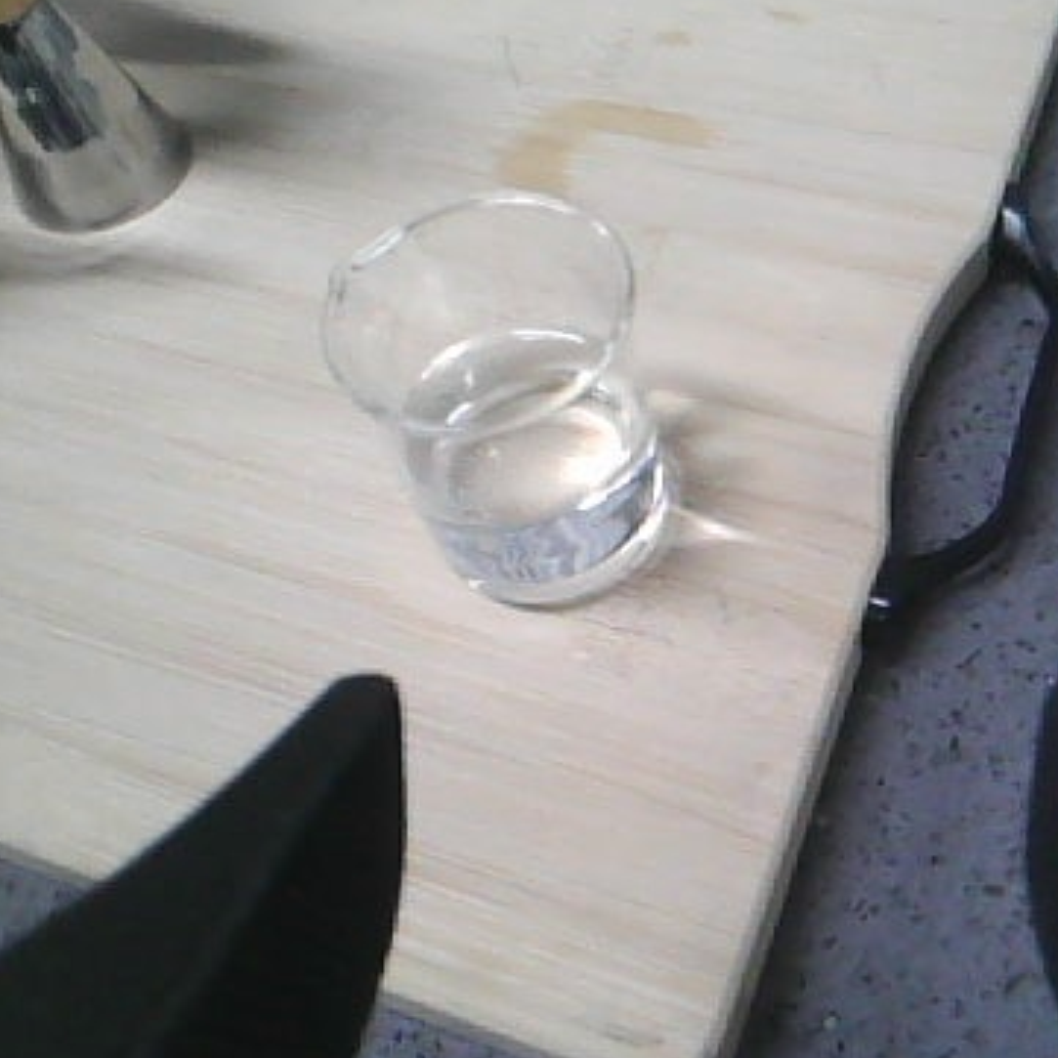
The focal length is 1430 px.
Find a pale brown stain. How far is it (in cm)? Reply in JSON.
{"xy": [534, 162], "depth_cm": 33.0}
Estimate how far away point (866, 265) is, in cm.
30.1
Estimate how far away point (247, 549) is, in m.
0.272
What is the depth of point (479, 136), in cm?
33.7
